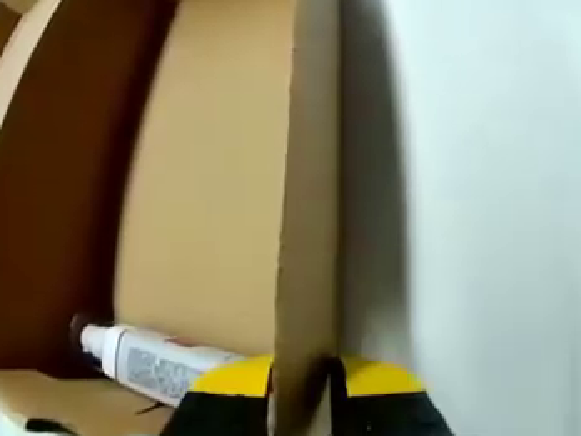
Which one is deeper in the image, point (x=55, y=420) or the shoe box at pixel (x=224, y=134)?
the shoe box at pixel (x=224, y=134)
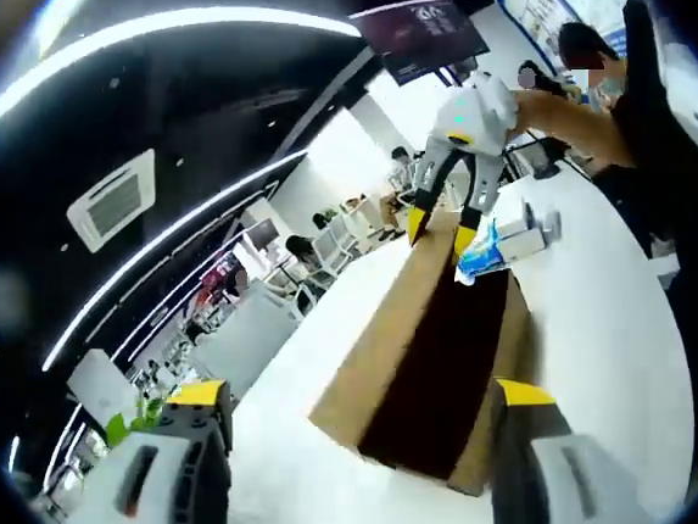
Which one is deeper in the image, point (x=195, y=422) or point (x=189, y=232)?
point (x=189, y=232)
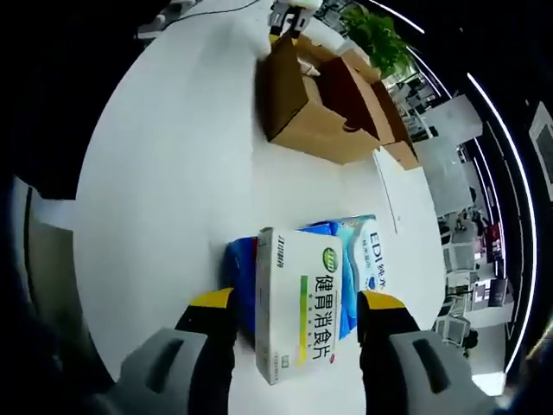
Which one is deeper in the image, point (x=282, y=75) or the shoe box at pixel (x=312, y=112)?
point (x=282, y=75)
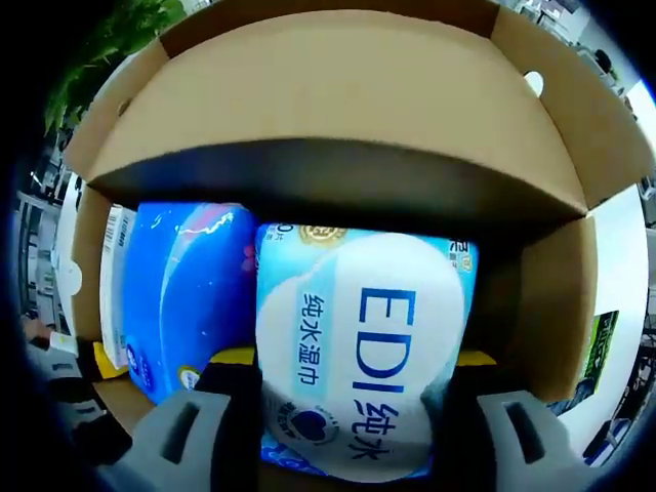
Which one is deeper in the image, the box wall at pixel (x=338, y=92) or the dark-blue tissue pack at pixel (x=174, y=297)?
the dark-blue tissue pack
